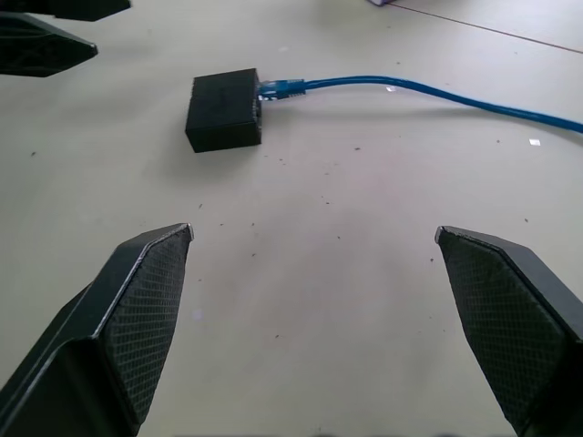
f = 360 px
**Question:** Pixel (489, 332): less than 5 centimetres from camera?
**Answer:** No

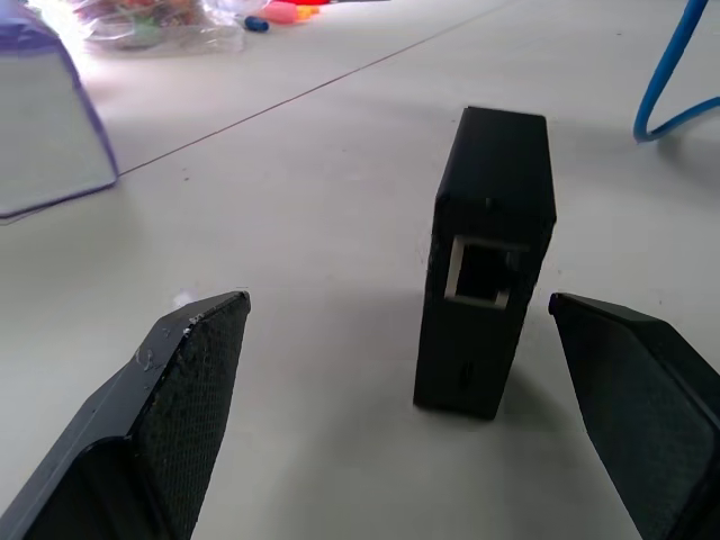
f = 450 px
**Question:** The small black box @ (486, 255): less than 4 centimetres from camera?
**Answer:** No

